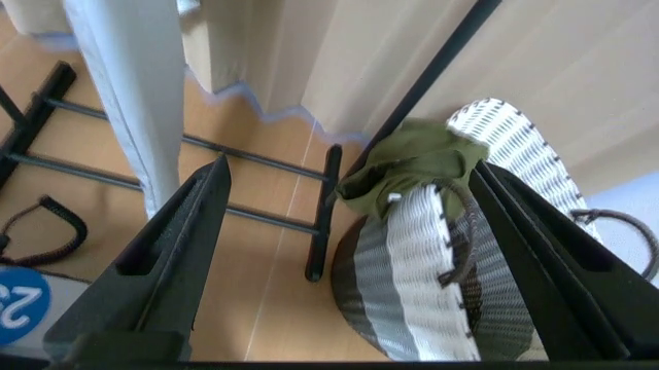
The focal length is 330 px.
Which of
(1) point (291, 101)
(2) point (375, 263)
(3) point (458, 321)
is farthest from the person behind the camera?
(1) point (291, 101)

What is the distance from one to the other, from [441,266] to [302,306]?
473 millimetres

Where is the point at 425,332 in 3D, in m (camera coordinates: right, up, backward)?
(0.150, -0.225, -0.515)

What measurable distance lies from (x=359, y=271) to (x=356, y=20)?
0.540m

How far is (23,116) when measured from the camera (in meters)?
0.737

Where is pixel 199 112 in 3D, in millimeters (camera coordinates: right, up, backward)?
(-355, 206, -908)

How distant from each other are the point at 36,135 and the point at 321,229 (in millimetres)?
716

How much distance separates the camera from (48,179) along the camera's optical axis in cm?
75.0

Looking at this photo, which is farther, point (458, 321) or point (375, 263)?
point (375, 263)

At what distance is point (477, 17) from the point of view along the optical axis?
37.2 centimetres

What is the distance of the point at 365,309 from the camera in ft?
2.324

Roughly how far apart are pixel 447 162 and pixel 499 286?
428mm

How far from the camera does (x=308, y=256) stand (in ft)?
2.892

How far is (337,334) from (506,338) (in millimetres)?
381

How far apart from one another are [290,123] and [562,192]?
0.693 metres

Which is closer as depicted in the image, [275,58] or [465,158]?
[465,158]

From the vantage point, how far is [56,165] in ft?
2.477

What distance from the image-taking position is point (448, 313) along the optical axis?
452mm

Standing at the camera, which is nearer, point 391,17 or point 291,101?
point 391,17

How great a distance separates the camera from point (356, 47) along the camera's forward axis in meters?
0.764

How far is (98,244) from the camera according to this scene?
741mm

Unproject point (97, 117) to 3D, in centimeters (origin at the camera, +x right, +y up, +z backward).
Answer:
(-57.7, 17.5, -81.9)

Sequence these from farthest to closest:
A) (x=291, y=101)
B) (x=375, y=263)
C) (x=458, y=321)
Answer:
(x=291, y=101) > (x=375, y=263) > (x=458, y=321)
